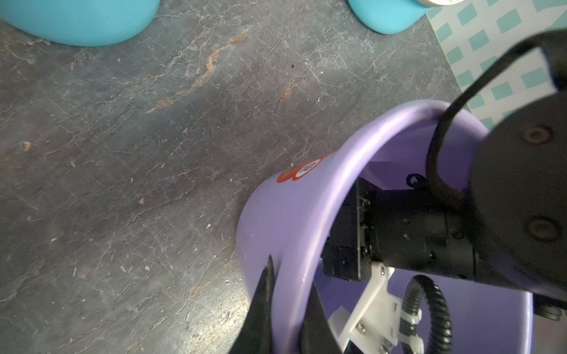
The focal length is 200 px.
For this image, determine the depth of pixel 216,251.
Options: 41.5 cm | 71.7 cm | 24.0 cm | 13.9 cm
24.0 cm
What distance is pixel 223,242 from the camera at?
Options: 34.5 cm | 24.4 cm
24.4 cm
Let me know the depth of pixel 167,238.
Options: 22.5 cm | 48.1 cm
22.5 cm
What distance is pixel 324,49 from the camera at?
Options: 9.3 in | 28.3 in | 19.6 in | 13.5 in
13.5 in
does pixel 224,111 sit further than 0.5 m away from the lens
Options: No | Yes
No
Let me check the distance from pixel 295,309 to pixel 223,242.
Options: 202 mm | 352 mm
202 mm
